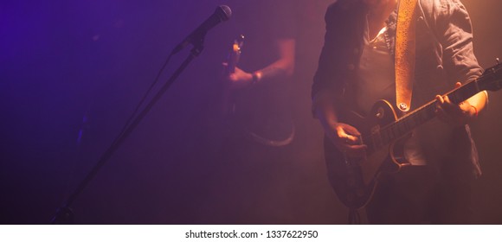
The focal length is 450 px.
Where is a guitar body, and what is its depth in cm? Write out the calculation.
Location: (365, 168)
Opposite edges: (345, 205), (382, 100)
Apparent size = √((382 - 345)² + (205 - 100)²) = 111 px
Actual size ≈ 37.1 cm
Distance from the camera = focal length · actual size / apparent size = 450 · 37.1 / 111 = 150.4 cm
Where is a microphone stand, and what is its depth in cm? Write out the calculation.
Location: (115, 145)
Opposite edges: (53, 223), (205, 33)
Apparent size = √((205 - 53)² + (223 - 33)²) = 243 px
Actual size ≈ 85.4 cm
Distance from the camera = focal length · actual size / apparent size = 450 · 85.4 / 243 = 158.1 cm
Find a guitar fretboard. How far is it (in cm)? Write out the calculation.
Location: (416, 118)
Opposite edges: (368, 145), (477, 84)
Apparent size = √((477 - 368)² + (145 - 84)²) = 125 px
Actual size ≈ 38.5 cm
Distance from the camera = focal length · actual size / apparent size = 450 · 38.5 / 125 = 138.6 cm
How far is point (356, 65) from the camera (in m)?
1.585
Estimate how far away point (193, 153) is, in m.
1.910
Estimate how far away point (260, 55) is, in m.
1.932
